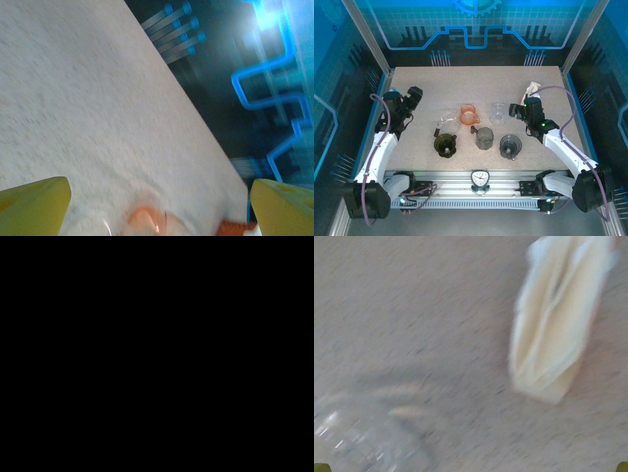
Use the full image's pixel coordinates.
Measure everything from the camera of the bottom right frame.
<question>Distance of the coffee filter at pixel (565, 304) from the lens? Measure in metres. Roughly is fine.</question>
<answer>0.21 metres</answer>
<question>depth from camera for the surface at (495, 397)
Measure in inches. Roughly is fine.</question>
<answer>11 inches</answer>
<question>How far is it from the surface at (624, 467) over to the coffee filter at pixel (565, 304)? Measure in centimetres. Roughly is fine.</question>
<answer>15 centimetres</answer>
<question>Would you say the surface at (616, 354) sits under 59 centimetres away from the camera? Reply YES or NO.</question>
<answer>YES</answer>
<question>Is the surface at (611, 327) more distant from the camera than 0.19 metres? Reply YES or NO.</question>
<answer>YES</answer>
